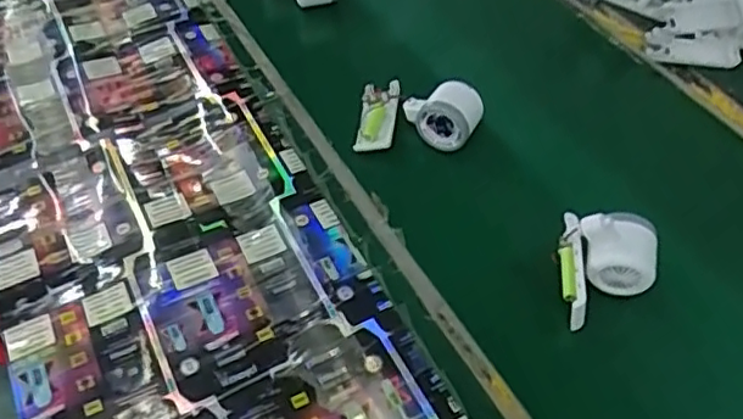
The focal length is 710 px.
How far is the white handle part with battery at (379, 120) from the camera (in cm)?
80.2
